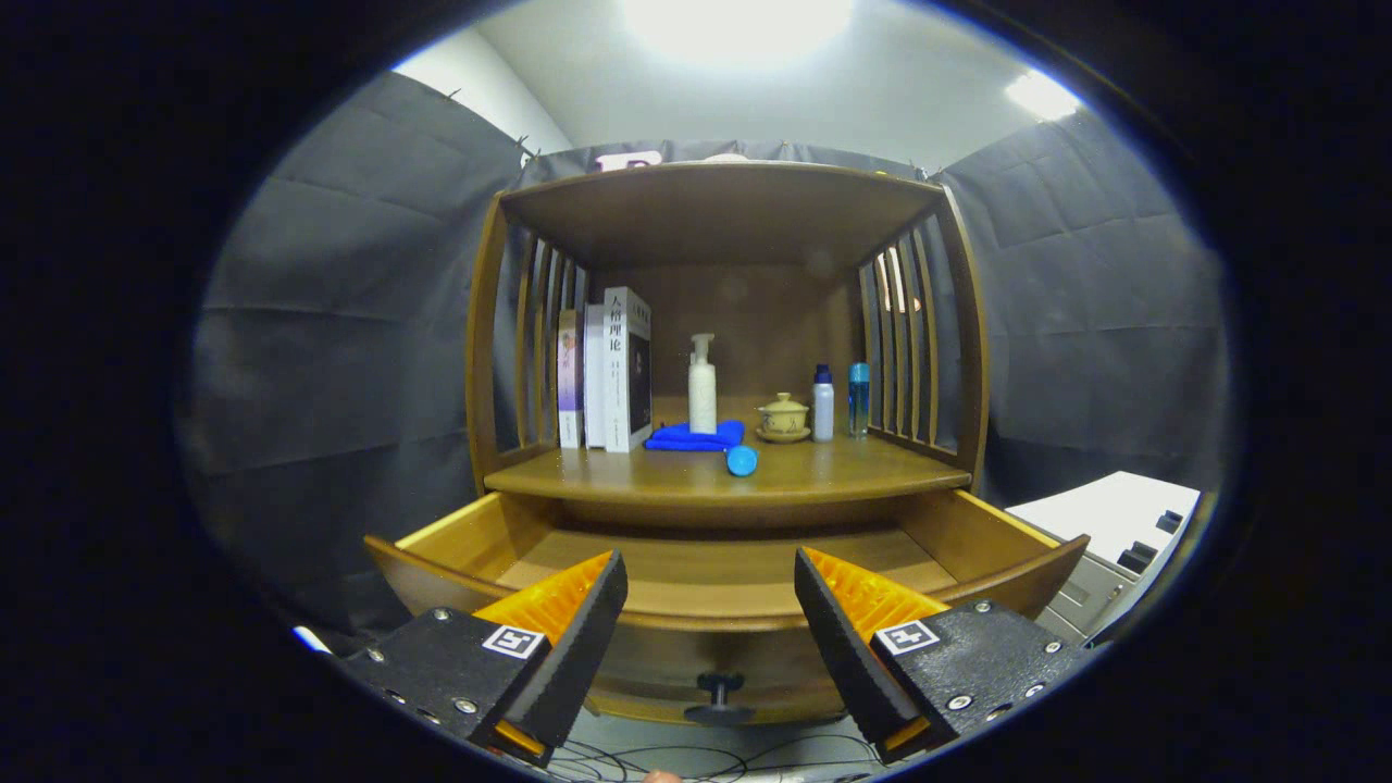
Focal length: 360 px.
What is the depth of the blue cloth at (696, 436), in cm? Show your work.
Physical span ≈ 14.3 cm
Opposite edges: (647, 440), (742, 434)
Span in pixels = √((742 − 647)² + (440 − 434)²) = 95 px
Distance from the camera = focal length × physical span ÷ span in pixels = 360 × 14.3 ÷ 95 = 54.2 cm
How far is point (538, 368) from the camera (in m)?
0.47
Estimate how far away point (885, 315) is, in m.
0.52
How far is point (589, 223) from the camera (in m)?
0.43
